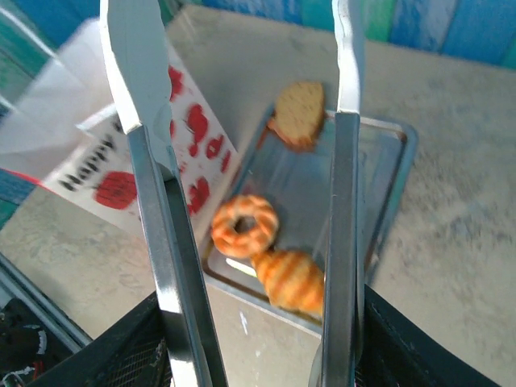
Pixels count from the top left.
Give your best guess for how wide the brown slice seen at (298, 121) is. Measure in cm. Probably around 8.8 cm.
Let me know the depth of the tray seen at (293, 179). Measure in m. It's 0.523 m away.
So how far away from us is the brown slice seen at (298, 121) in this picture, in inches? Roughly 20.9 in from the viewpoint.
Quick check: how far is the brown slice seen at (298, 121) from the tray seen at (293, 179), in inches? About 3.9 in.
